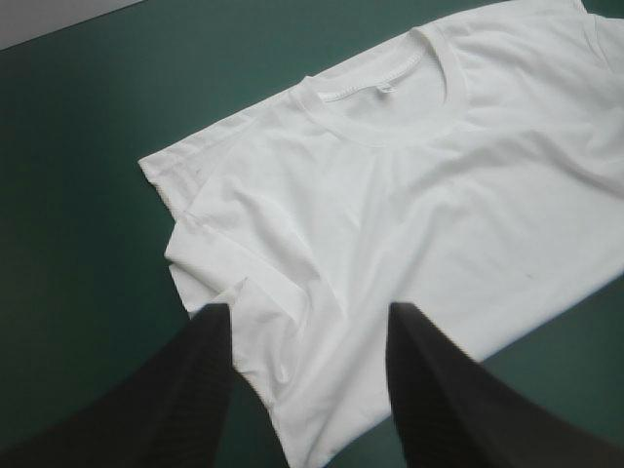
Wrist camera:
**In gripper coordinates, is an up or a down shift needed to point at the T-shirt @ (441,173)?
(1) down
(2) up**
1

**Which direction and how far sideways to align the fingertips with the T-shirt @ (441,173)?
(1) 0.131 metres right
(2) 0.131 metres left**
1

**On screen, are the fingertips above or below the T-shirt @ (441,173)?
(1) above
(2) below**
2

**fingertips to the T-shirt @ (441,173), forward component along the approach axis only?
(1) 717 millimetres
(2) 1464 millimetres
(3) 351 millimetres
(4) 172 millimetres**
3

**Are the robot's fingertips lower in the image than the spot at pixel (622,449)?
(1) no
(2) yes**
1

